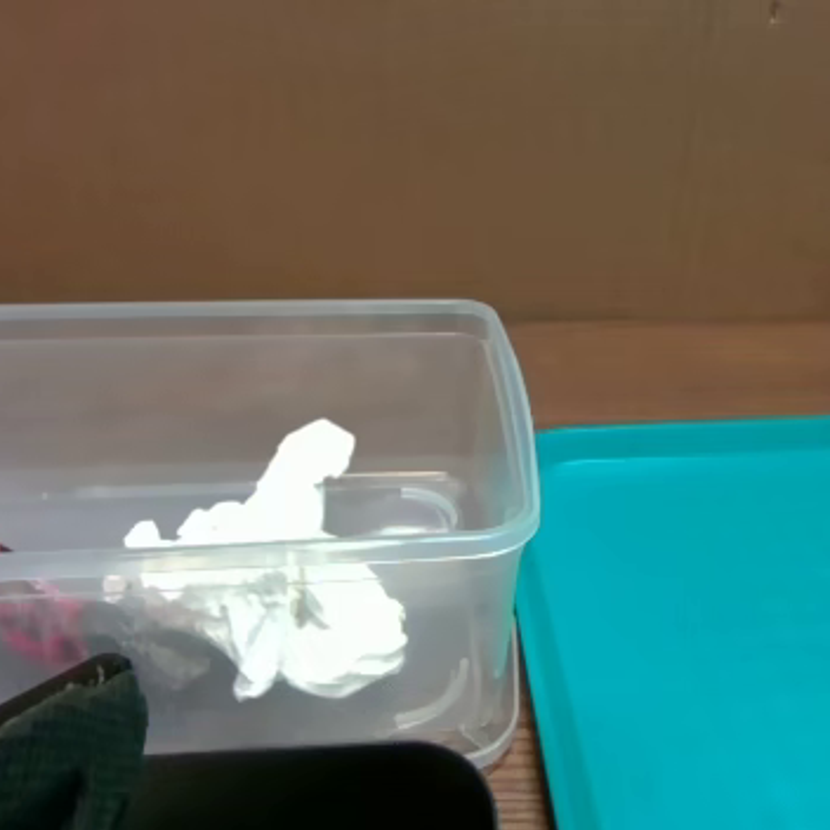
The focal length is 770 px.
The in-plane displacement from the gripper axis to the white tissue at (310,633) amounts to 6.6 centimeters to the left and 9.9 centimeters down.
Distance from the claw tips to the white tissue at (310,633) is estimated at 17.2 centimeters.
